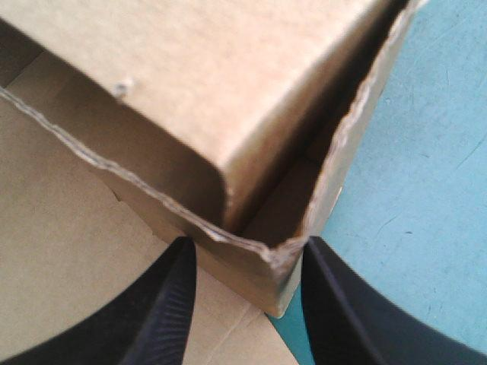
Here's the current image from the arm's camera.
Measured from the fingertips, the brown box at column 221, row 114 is 65 mm away.
